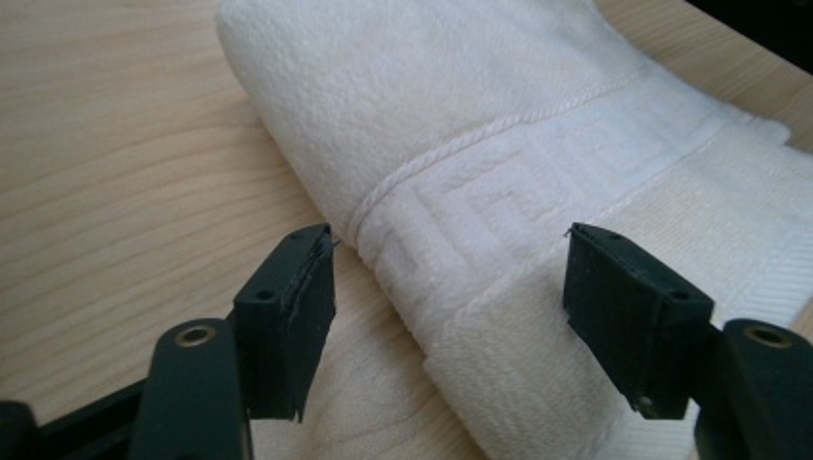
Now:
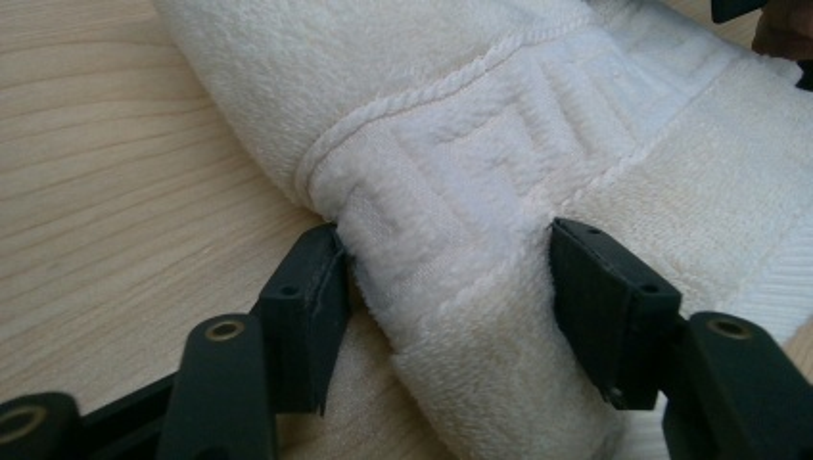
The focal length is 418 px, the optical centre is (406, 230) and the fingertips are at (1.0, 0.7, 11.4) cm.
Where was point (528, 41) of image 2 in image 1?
[525, 119]
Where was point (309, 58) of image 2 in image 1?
[358, 139]
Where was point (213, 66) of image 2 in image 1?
[294, 147]
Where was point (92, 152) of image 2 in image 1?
[207, 212]
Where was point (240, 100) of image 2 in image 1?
[312, 171]
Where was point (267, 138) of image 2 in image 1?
[330, 198]
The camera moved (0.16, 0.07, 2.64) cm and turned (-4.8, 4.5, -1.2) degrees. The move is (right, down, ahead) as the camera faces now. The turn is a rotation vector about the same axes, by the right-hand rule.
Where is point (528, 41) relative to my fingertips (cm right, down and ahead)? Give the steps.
Match in image 1: (525, 119)
Lens distortion: small
With the camera's turn undone = (525, 119) rotated by (4.8, -4.5, 1.2) degrees = (495, 85)
Shift in y = 85 - 41 = 44 px
Pixels from centre = 85 - 230 = -145 px
Depth = (focal length * move down - pixels from centre * move ahead) / shift = (418 * 0.07 - (-145) * 2.64) / 44 = (29.26 - (-382.8)) / 44 = 412.06 / 44 = 9.4 cm
Right of the camera = (x - centre x) * depth / focal length = (528 - 406) * 9.4 / 418 = 2.7 cm
Down from the camera = (y - centre y) * depth / focal length = (41 - 230) * 9.4 / 418 = -4.3 cm
From the fingertips = (right, down, depth) - fingertips = (2.7, -4.3, 9.4) - (1.0, 0.7, 11.4) = (1.7, -5.0, -2.0) cm
If I closed now, would that point be between the fingertips? no
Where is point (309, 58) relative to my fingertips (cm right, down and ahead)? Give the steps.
Match in image 1: (358, 139)
Lens distortion: small
With the camera's turn undone = (358, 139) rotated by (4.8, -4.5, 1.2) degrees = (325, 99)
Shift in y = 99 - 58 = 41 px
Pixels from centre = 99 - 230 = -131 px
Depth = (focal length * move down - pixels from centre * move ahead) / shift = (418 * 0.07 - (-131) * 2.64) / 41 = (29.26 - (-345.84)) / 41 = 375.1 / 41 = 9.1 cm
Right of the camera = (x - centre x) * depth / focal length = (309 - 406) * 9.1 / 418 = -2.1 cm
Down from the camera = (y - centre y) * depth / focal length = (58 - 230) * 9.1 / 418 = -3.7 cm
From the fingertips = (right, down, depth) - fingertips = (-2.1, -3.7, 9.1) - (1.0, 0.7, 11.4) = (-3.1, -4.4, -2.3) cm
If I closed now, would that point be between the fingertips? no
